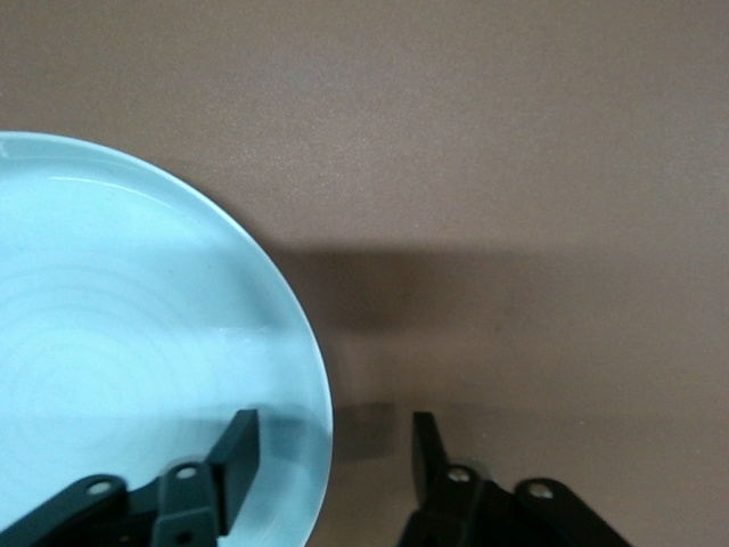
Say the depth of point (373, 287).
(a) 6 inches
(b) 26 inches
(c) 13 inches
a
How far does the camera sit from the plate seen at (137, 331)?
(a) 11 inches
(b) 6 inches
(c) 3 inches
b
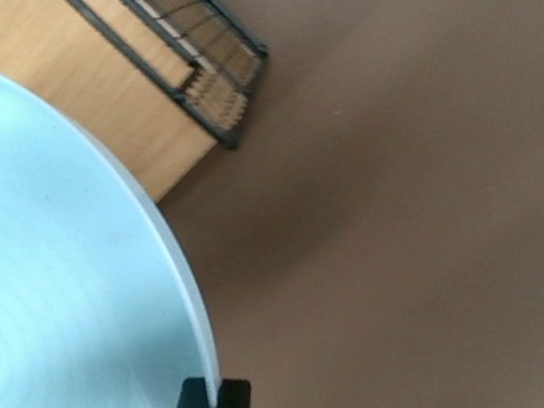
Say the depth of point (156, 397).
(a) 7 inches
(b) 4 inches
a
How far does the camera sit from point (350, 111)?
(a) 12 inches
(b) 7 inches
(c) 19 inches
c
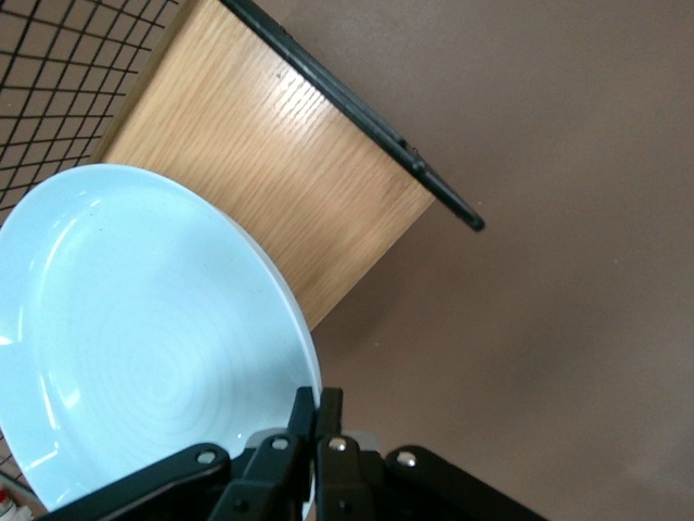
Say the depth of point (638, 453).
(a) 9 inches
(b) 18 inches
b
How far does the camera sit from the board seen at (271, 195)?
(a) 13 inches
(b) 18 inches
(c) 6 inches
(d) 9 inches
d
